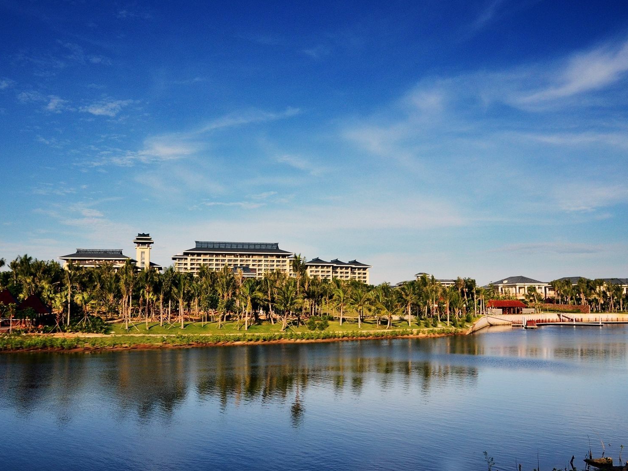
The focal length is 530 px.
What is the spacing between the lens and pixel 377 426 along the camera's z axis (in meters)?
44.3

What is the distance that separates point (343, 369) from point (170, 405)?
30.2 meters

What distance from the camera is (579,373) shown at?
72982mm

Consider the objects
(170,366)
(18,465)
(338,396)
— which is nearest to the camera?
(18,465)

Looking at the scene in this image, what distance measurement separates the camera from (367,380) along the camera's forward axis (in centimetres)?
6537

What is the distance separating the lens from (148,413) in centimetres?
4715

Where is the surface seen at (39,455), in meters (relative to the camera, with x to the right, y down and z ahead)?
(-18.95, 15.25, 35.72)

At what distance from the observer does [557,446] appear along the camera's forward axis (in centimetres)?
3845

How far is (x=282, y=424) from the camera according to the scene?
147 ft

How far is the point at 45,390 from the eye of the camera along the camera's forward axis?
183 ft

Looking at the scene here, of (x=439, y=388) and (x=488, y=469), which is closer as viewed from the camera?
(x=488, y=469)

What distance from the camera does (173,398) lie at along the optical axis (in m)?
53.2

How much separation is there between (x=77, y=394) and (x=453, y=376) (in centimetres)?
4550

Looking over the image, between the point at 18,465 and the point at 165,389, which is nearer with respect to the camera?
the point at 18,465

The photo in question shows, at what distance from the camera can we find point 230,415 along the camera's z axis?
47299 millimetres

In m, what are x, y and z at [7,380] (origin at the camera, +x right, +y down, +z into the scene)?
(-36.26, 17.20, 60.74)

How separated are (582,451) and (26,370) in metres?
64.3

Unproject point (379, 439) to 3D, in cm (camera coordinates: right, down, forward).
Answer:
(485, 1542, 4058)

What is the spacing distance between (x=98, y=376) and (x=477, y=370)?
50734 mm

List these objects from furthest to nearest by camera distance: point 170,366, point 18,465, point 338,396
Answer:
point 170,366
point 338,396
point 18,465

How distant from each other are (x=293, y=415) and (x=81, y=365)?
131 feet

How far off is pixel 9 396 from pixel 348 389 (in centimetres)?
3563

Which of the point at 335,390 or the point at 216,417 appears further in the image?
the point at 335,390
